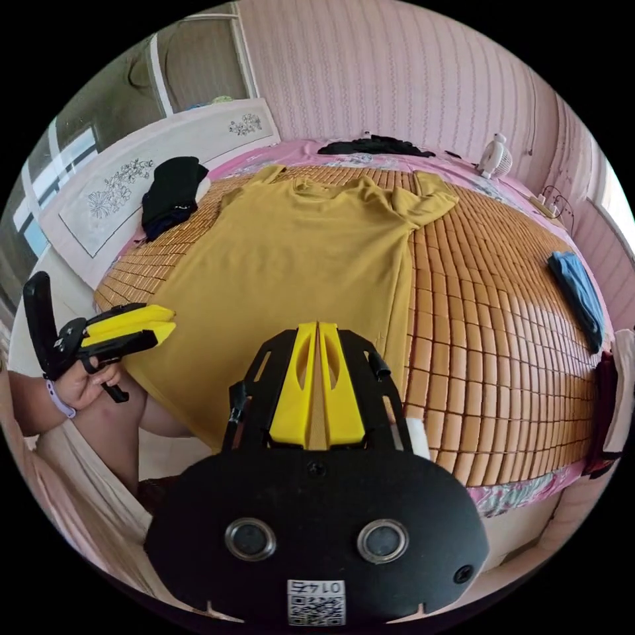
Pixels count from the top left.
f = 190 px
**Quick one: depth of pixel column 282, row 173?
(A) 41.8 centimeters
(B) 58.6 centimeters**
(B) 58.6 centimeters

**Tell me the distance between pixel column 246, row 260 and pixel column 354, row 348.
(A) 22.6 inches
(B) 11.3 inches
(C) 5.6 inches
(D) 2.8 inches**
(B) 11.3 inches

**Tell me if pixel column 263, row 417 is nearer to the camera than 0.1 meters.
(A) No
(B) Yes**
(B) Yes

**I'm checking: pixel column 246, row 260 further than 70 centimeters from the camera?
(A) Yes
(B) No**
(B) No

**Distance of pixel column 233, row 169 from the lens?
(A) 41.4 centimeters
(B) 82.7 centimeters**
(B) 82.7 centimeters

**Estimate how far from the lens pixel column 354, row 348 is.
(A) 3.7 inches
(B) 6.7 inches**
(A) 3.7 inches

